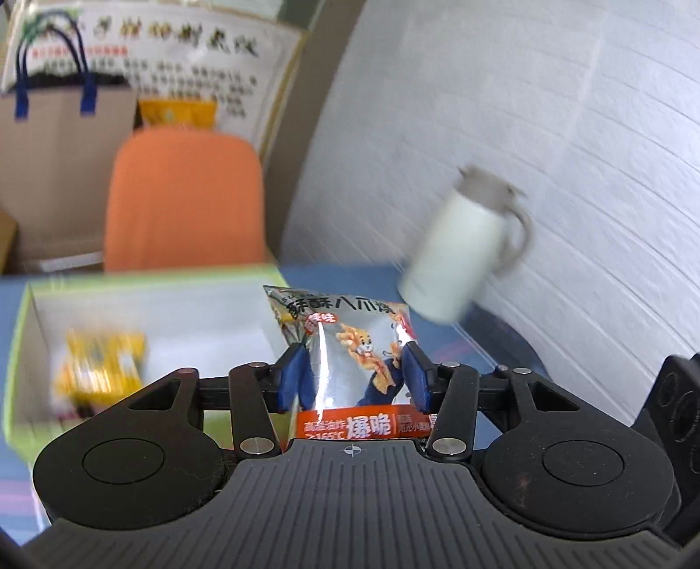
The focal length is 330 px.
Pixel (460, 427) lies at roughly 2.7 in from the camera.
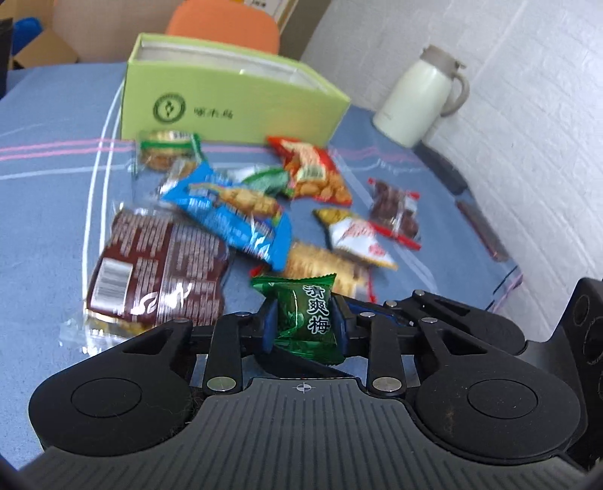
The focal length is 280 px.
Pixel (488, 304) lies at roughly 13.2 in from the camera.
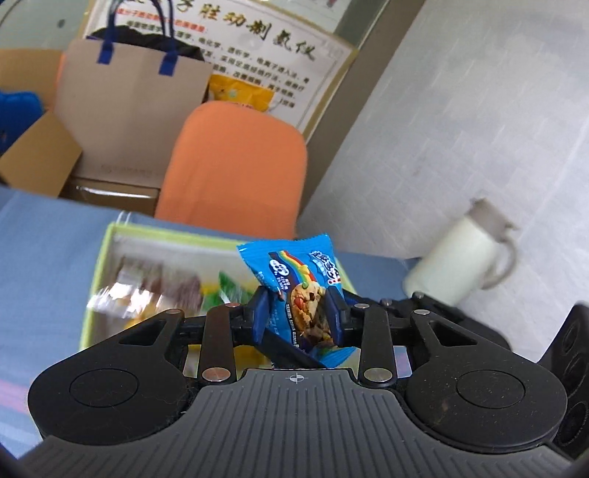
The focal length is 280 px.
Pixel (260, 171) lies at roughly 27.0 in from the camera.
